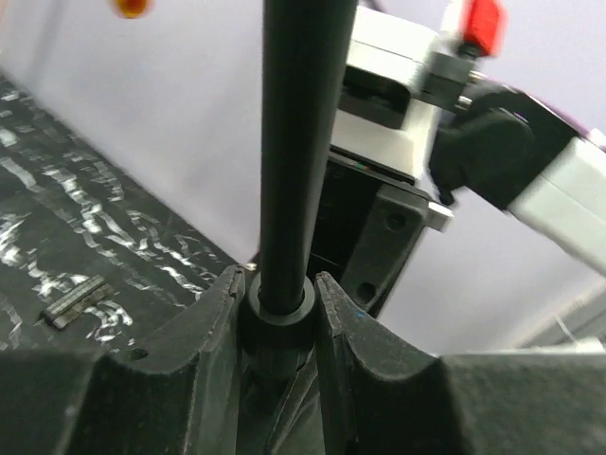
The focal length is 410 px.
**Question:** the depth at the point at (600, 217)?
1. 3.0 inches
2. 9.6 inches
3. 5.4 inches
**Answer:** 2

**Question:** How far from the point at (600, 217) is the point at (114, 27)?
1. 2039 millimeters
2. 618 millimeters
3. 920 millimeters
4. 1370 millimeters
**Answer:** 2

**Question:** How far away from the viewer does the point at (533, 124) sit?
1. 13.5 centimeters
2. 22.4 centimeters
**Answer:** 2

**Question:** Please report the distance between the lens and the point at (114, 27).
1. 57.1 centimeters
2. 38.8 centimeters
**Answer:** 1

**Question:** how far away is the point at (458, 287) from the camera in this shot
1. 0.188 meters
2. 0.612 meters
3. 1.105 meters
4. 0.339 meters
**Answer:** 2

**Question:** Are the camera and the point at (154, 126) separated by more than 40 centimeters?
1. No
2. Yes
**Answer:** 2

